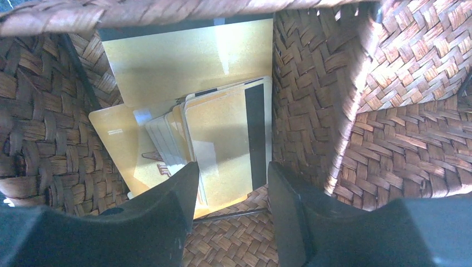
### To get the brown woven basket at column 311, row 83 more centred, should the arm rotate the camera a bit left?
No.

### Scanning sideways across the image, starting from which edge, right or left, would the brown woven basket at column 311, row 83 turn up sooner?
Right.

